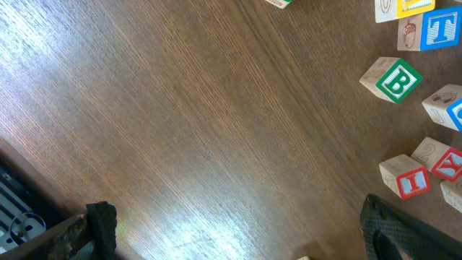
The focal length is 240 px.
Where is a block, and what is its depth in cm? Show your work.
Pixel: (390, 79)
Opposite edges: (374, 63), (407, 94)
Size in the image = sqrt((407 - 374)^2 + (94 - 63)^2) = 45 px
Actual size ≈ 4.2 cm
Distance = focal length * actual size / size in the image = 240 * 4.2 / 45 = 22.4 cm
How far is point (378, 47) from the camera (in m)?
0.230
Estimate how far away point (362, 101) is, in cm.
24.7
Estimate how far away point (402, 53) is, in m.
0.231
